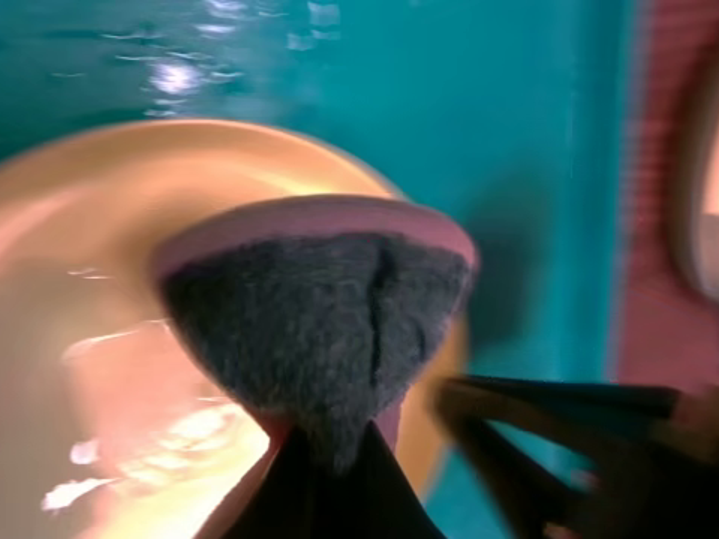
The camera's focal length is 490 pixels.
Where along the depth axis is the sponge at (316, 322), counting from the camera, in centimeters? Digits only.
9.3
Camera-to-point at (525, 515) range, in centimeters? Digits only.
16.5
Quick one: the point at (358, 427) nearer the lens than the point at (222, 113)?
Yes.
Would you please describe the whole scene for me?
A dark gripper is holding a soft, fuzzy dark grey piece with a mauve-pink edge above a pale dish with a yellow-orange rim. The dish sits on a shiny teal surface, and a reddish area with part of another object is visible at the right. Much of the view is blurry, and light is reflecting off the surfaces.
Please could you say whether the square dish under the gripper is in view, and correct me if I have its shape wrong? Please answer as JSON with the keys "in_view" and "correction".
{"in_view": true, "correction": "The dish has a curved, rounded rim; it is not square."}
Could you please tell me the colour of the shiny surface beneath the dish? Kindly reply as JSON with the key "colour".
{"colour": "teal"}
